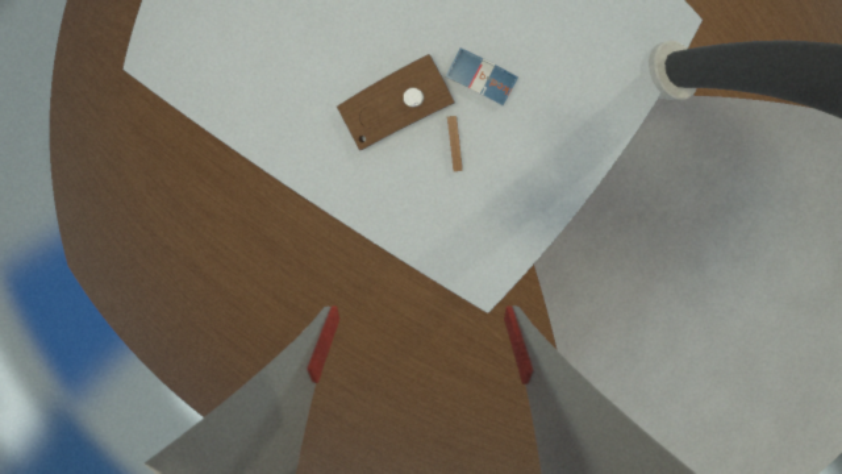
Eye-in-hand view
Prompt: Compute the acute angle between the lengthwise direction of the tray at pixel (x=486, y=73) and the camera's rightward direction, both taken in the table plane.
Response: 26°

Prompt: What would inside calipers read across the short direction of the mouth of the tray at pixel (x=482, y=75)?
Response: 0.041 metres

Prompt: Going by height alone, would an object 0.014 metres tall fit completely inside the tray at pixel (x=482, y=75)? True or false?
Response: false

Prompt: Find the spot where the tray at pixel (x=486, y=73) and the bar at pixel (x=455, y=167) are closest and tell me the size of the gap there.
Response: 0.042 metres

